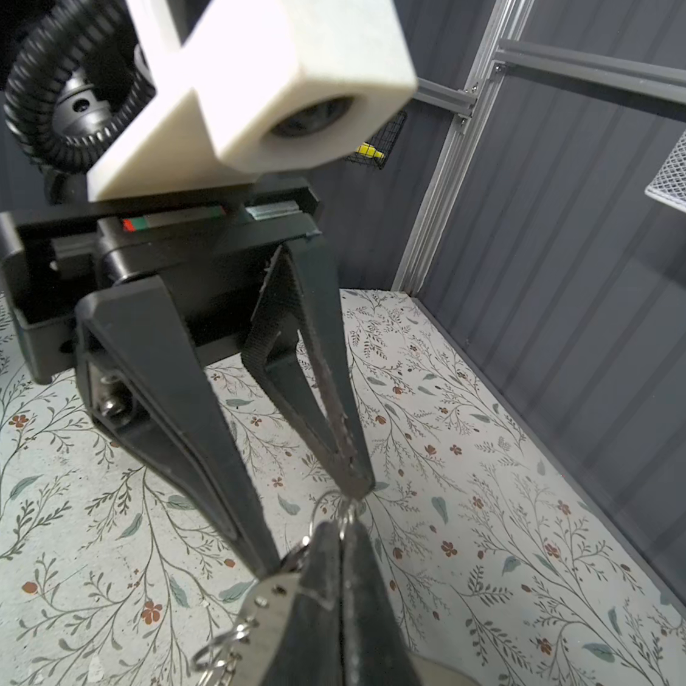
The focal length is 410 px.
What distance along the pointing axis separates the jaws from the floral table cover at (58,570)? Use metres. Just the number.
0.144
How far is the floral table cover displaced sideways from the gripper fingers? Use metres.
0.223 to the left
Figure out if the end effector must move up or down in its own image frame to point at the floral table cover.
down
